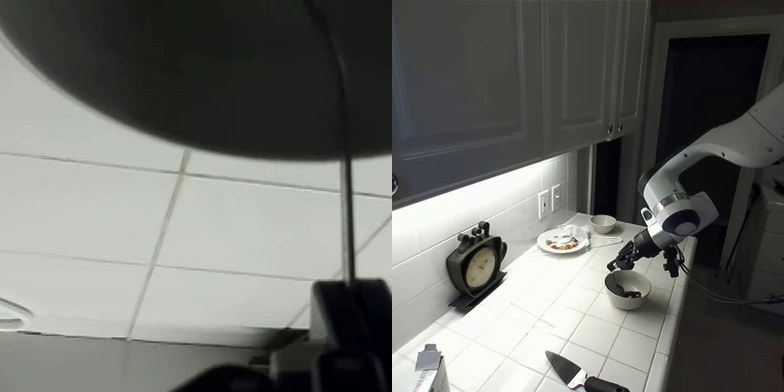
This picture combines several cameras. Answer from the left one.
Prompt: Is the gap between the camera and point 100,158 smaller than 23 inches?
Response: Yes.

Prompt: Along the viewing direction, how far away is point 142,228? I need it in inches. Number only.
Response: 15.9

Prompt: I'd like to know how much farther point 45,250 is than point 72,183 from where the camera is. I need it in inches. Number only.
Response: 2.9

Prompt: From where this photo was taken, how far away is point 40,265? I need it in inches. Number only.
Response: 17.8

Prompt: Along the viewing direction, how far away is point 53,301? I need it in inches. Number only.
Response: 20.2

